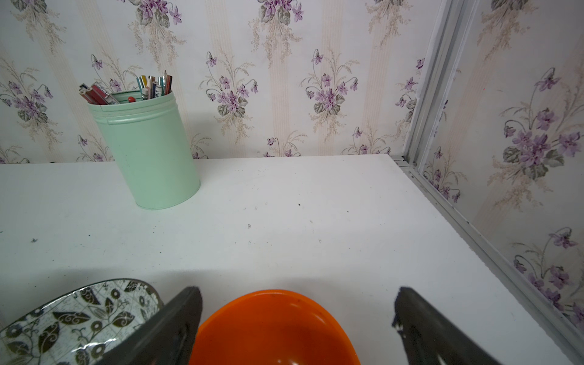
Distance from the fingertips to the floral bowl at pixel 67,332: nineteen centimetres.
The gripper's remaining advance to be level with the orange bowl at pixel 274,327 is three centimetres.
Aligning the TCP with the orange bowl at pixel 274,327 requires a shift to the left.
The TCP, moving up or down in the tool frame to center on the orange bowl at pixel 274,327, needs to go eight centimetres down.
